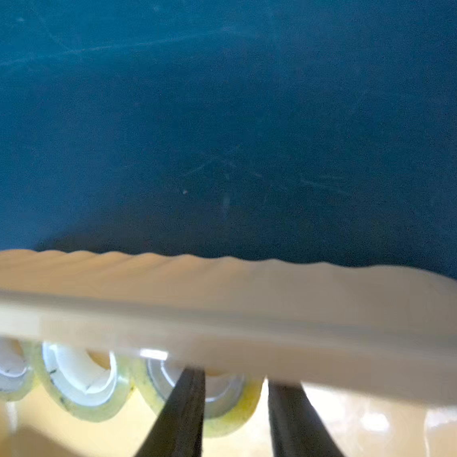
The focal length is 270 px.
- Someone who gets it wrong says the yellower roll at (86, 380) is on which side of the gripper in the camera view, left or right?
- Right
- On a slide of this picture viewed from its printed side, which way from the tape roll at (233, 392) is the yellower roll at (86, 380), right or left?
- Left
